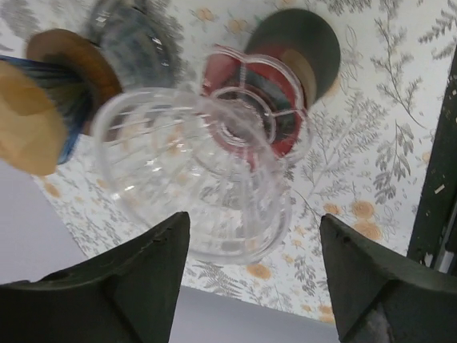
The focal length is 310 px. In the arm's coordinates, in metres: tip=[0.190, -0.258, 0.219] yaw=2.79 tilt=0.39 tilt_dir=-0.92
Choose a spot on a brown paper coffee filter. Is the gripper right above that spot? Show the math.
Brown paper coffee filter: pixel (33, 129)
Going straight down, the gripper lands at: (295, 133)
Gap right in the image ≈ -0.181 m
Gap up in the image ≈ -0.005 m
Image right, in the arm's axes = (cos(yaw), sin(yaw)) = (cos(2.79), sin(2.79)) = (-0.939, 0.344)
Image up, in the arm's axes = (-sin(yaw), cos(yaw)) = (-0.344, -0.939)
Move = gap right × image right + gap up × image up = -0.181 × (-0.939, 0.344) + (-0.005) × (-0.344, -0.939) = (0.172, -0.058) m
Goal = tip + move = (0.190, -0.258) + (0.172, -0.058) = (0.362, -0.316) m
Distance to move = √(0.172² + (-0.058)²) = 0.182 m
Lined up (within 0.02 m)? 0.182 ≥ 0.02, so no
